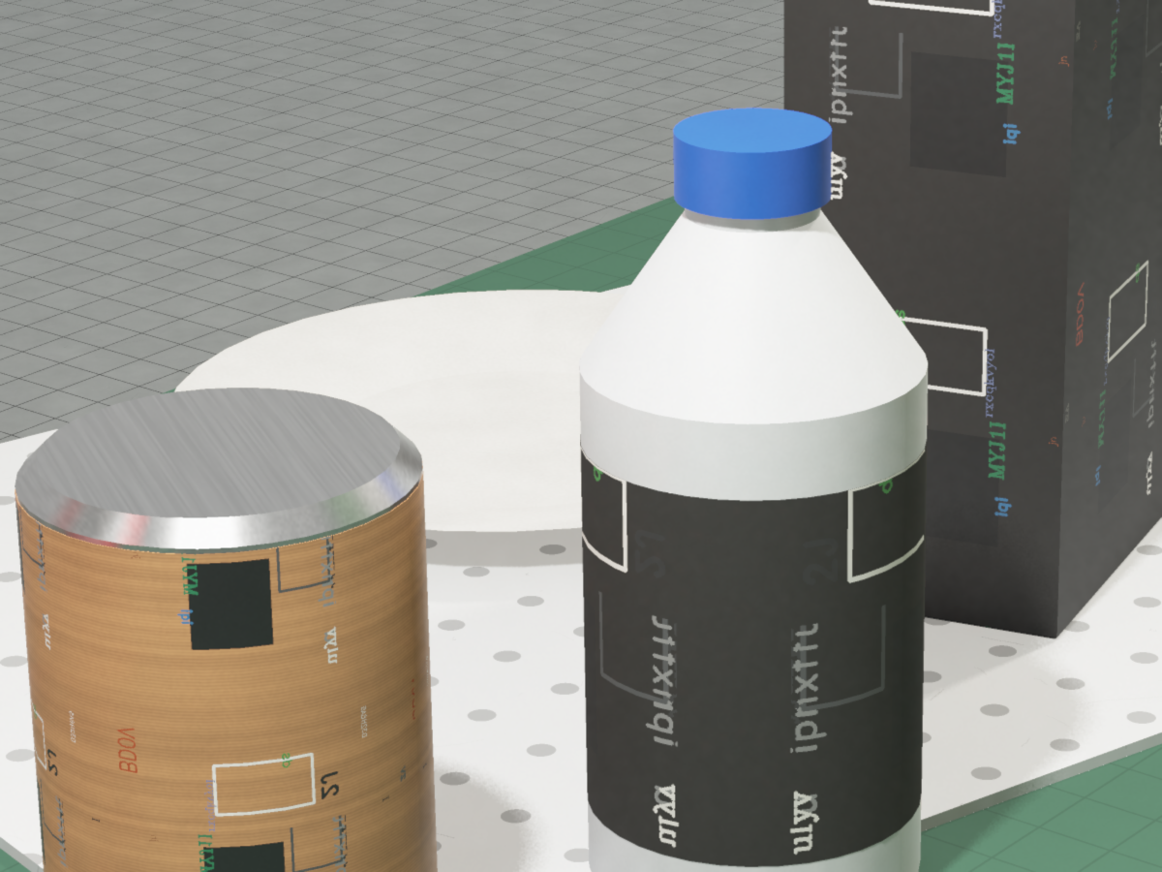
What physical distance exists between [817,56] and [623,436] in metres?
0.16

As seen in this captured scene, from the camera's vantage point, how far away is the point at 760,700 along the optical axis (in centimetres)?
73.2

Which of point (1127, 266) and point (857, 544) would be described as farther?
point (1127, 266)

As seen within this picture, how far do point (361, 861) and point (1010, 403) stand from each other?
23.3cm

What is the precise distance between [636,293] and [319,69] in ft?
13.84

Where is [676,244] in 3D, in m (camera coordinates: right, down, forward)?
(0.018, -0.036, 0.729)

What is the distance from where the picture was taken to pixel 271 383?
101.9cm

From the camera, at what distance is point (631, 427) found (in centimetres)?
72.3

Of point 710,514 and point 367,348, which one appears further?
point 367,348

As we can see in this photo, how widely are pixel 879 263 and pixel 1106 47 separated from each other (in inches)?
2.75

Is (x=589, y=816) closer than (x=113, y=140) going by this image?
Yes

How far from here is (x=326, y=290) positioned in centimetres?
408.7

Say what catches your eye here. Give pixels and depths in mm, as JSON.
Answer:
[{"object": "bottle", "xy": [753, 532], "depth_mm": 720}]

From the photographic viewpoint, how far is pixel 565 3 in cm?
520.7

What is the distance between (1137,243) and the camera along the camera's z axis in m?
0.89

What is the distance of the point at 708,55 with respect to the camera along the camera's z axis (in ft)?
16.22

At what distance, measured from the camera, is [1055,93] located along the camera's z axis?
32.88 inches

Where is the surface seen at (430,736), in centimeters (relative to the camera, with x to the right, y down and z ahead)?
(-2.8, 5.6, 71.3)
